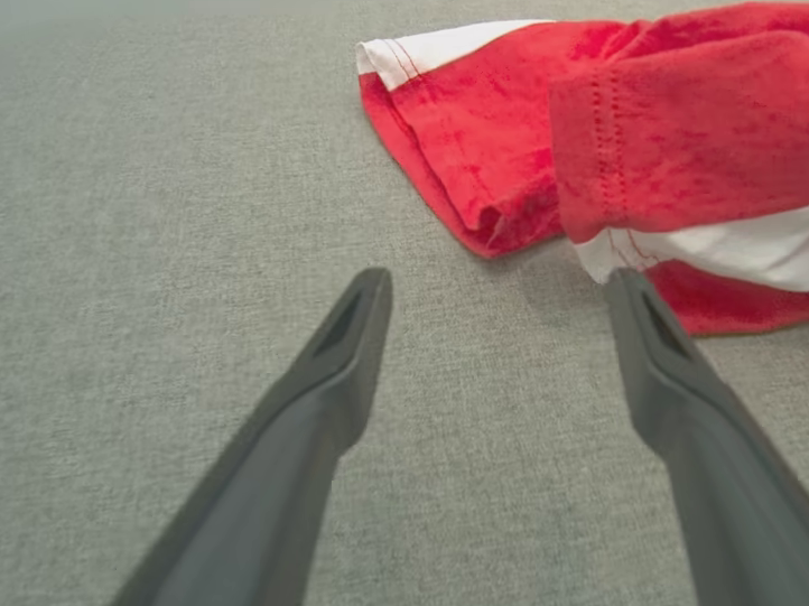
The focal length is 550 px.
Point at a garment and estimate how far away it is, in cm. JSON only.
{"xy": [806, 155], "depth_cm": 13.6}
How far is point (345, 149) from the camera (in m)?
0.24
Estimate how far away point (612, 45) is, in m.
0.26
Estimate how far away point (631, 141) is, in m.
0.14
